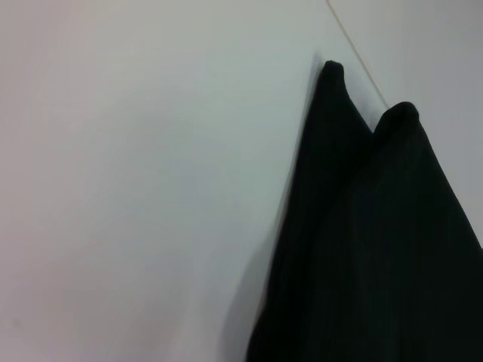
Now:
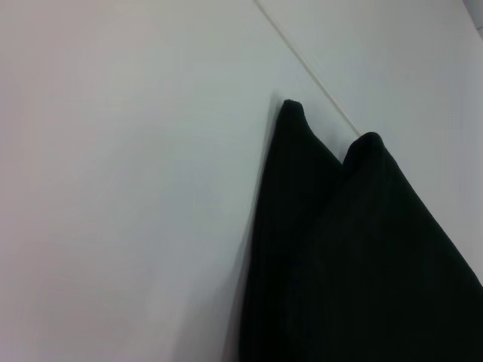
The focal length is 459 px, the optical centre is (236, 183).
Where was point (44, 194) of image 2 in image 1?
[116, 115]
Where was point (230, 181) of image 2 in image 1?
[274, 132]
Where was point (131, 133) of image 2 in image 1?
[191, 71]
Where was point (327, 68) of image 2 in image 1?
[363, 38]
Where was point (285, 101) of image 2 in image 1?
[327, 62]
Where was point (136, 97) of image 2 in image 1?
[196, 37]
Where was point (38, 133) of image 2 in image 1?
[112, 56]
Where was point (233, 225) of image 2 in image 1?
[274, 175]
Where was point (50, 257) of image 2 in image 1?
[119, 176]
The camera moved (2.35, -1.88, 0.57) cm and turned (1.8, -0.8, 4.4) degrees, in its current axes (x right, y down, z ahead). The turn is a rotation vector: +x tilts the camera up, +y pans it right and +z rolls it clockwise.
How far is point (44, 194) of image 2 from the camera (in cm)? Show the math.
In image 1: (116, 115)
Lens distortion: small
Without the rotation = (116, 115) rotated by (-1.8, 0.8, -4.4) degrees = (119, 139)
Parallax in x = 119 - 44 = 75 px
Pixels from centre = 119 - 236 = -117 px
Depth = (focal length * move right - pixels from centre * move ahead) / parallax = (459 * 2.35 - (-117) * 0.57) / 75 = (1078.65 - (-66.69)) / 75 = 1145.34 / 75 = 15.3 cm
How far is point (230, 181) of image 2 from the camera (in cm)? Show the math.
In image 1: (274, 132)
Lens distortion: small
Without the rotation = (274, 132) rotated by (-1.8, 0.8, -4.4) degrees = (277, 143)
Parallax in x = 277 - 230 = 47 px
Pixels from centre = 277 - 236 = 41 px
Depth = (focal length * move right - pixels from centre * move ahead) / parallax = (459 * 2.35 - 41 * 0.57) / 47 = (1078.65 - 23.37) / 47 = 1055.28 / 47 = 22.5 cm
